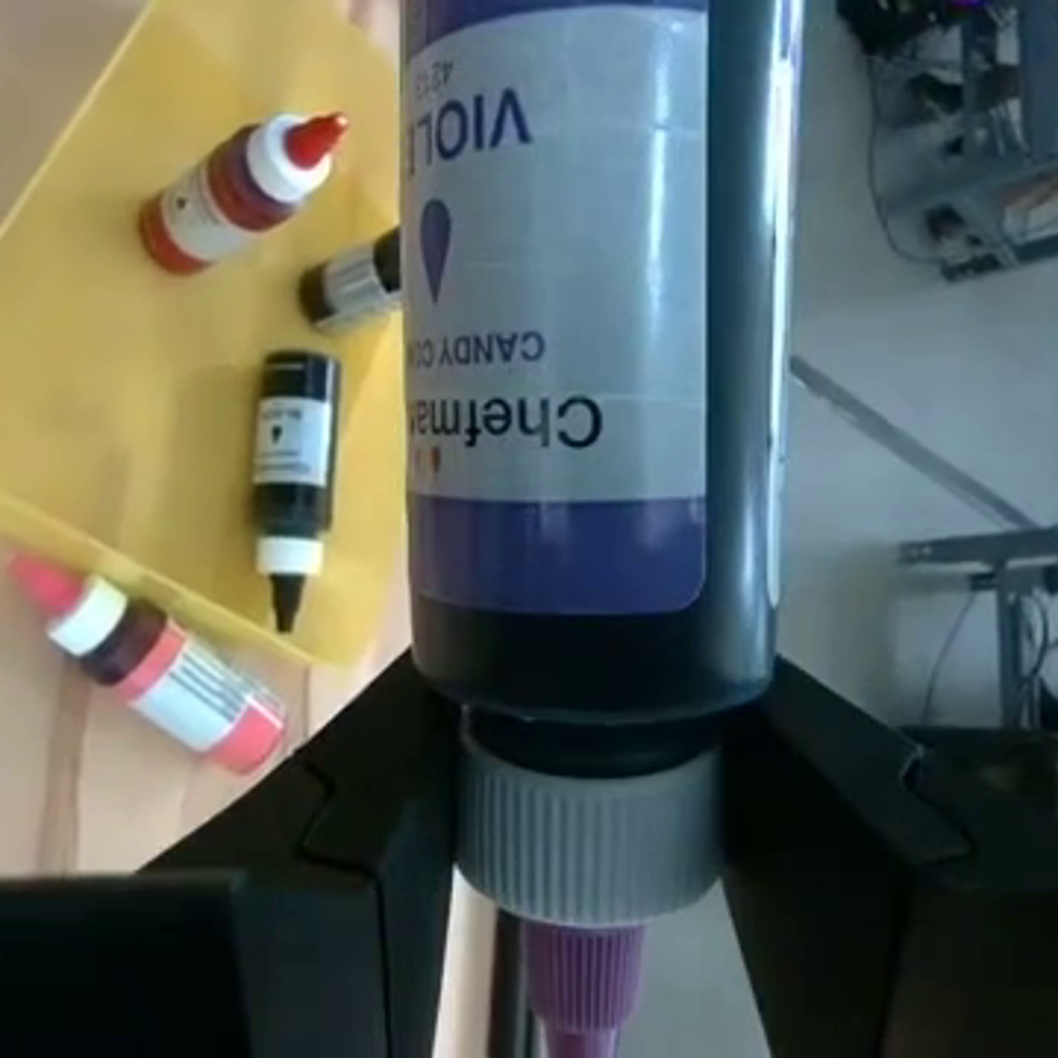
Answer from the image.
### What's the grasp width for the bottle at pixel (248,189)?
0.033 m

